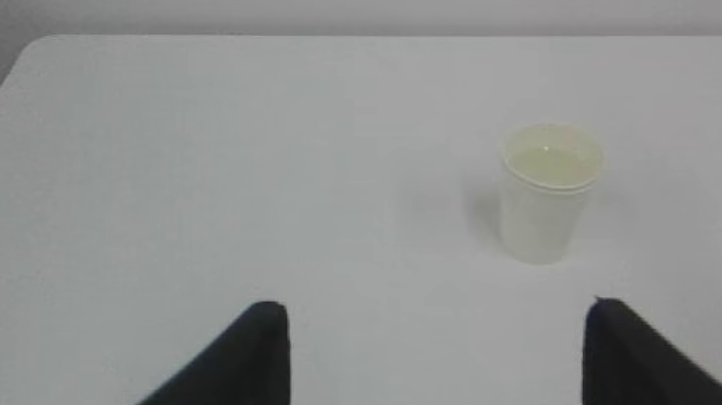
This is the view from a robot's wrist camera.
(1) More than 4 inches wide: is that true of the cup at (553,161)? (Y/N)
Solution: N
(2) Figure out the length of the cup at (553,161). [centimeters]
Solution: About 10.2 centimeters
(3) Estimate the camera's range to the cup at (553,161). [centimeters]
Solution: About 50.6 centimeters
